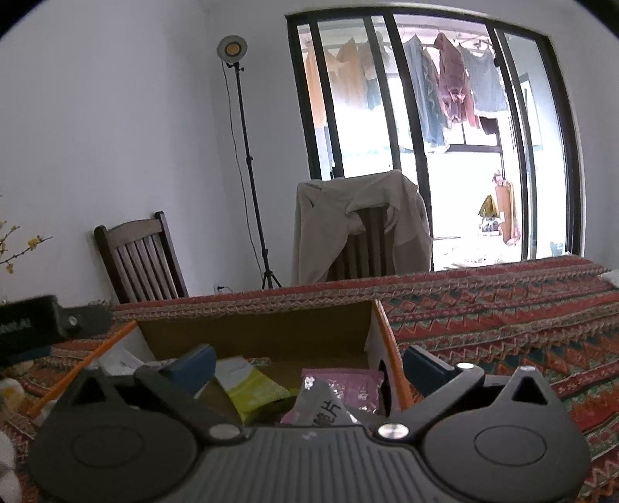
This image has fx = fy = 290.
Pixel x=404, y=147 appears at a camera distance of 178 cm.
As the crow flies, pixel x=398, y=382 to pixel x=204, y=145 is 176 cm.
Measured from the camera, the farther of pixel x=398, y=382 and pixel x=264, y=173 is pixel x=264, y=173.
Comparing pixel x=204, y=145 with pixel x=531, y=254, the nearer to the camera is pixel x=204, y=145.
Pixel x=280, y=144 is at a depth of 172 cm.
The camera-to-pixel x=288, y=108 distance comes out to 167 cm.
